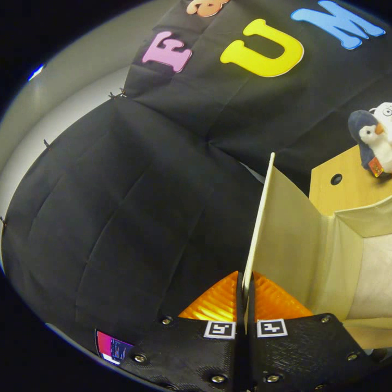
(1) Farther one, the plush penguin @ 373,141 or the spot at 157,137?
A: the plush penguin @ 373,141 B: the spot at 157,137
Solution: B: the spot at 157,137
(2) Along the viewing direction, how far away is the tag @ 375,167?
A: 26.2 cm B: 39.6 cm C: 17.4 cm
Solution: A: 26.2 cm
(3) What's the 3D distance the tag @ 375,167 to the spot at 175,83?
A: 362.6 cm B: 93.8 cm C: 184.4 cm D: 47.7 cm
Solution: B: 93.8 cm
